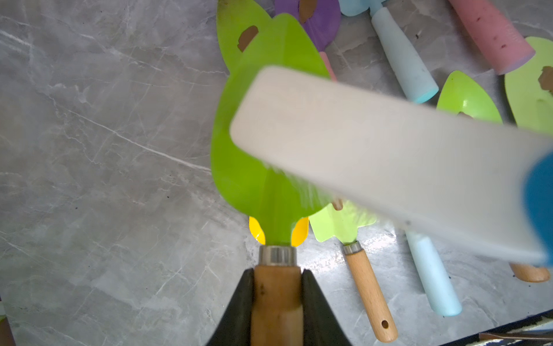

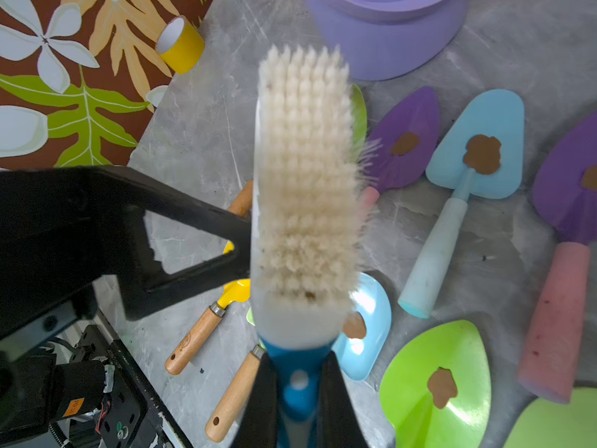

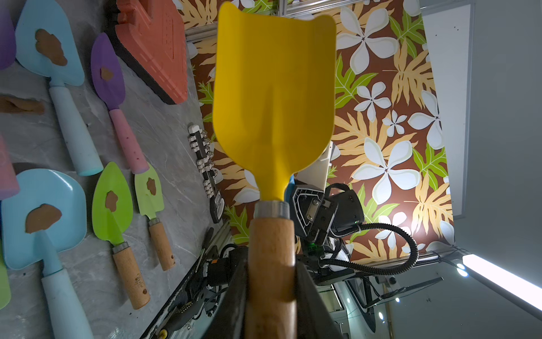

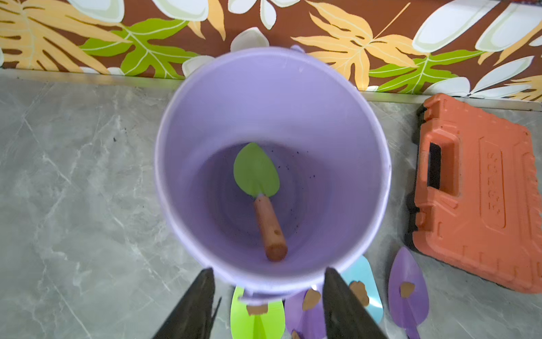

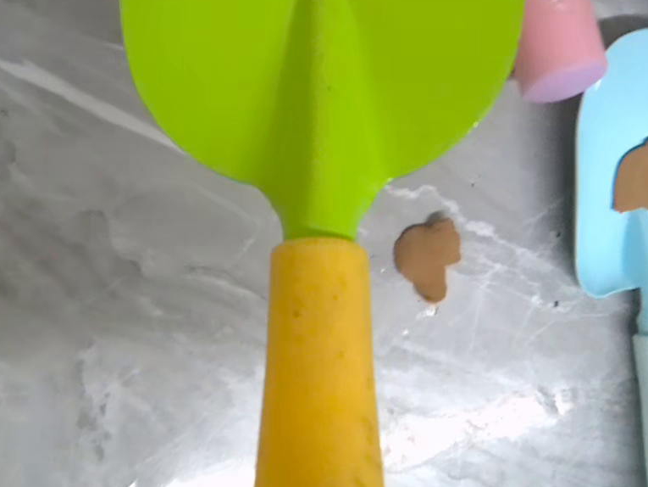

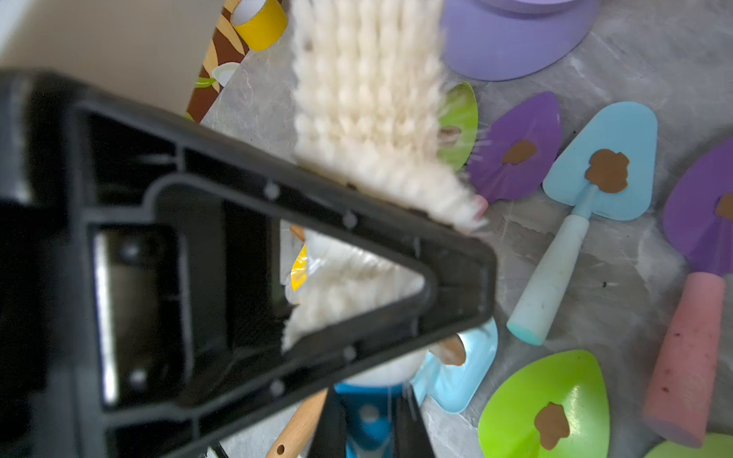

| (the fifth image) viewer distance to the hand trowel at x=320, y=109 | 10.2 cm |
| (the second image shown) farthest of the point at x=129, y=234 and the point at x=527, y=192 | The point at x=527, y=192 |
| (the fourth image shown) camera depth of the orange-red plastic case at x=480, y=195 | 36.2 cm |
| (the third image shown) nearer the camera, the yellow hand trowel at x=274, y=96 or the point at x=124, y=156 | The yellow hand trowel at x=274, y=96 |
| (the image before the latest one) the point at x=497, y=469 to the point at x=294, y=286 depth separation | 11.7 cm |
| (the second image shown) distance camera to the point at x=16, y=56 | 39.6 cm |
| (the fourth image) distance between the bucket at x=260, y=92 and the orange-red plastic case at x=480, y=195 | 37.1 cm |
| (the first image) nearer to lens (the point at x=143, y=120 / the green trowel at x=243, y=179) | The green trowel at x=243, y=179 |
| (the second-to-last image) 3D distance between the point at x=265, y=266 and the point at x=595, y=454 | 14.5 cm |
